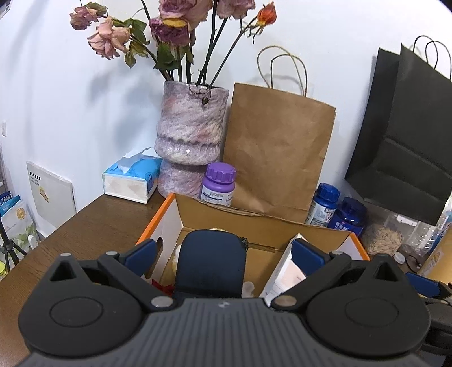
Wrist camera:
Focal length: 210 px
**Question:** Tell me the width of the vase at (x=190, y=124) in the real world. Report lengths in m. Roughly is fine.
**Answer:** Approx. 0.12 m

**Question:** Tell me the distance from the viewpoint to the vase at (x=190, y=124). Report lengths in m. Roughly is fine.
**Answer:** Approx. 0.34 m

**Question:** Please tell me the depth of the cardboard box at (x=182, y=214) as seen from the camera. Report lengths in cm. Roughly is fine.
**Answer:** Approx. 34 cm

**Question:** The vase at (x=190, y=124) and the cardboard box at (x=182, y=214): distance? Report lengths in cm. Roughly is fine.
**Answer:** Approx. 15 cm

